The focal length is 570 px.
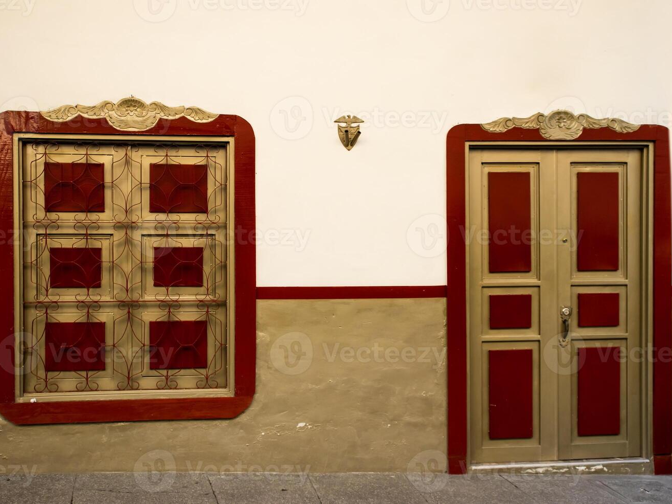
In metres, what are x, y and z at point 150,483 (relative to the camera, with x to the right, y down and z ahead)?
(-1.17, 1.46, 3.60)

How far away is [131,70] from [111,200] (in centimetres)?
85

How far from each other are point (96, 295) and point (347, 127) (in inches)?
78.3

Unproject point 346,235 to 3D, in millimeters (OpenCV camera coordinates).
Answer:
(68, -108, 3826)

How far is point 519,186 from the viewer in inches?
155

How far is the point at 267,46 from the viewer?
3.77 m

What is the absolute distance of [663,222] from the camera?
156 inches

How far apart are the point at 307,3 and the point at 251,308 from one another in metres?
2.06

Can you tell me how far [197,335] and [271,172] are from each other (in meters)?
1.19

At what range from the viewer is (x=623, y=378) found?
404 centimetres

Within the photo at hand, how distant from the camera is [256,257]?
3.77m

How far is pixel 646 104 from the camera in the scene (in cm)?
396

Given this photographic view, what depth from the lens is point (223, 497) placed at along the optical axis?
346 centimetres

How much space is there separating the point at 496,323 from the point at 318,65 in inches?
84.2

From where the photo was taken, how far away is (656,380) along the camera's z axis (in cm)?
398

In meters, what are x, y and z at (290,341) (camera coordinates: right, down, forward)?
(-0.31, 0.59, 3.81)

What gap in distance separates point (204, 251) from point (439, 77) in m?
1.97

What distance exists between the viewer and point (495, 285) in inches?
156
